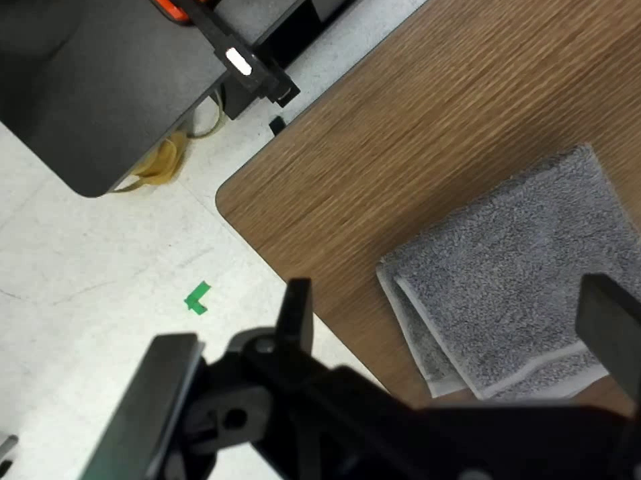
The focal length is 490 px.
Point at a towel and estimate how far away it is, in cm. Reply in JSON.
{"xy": [480, 280], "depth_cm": 38.1}
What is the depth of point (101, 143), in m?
0.353
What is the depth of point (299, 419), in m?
0.094
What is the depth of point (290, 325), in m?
0.125
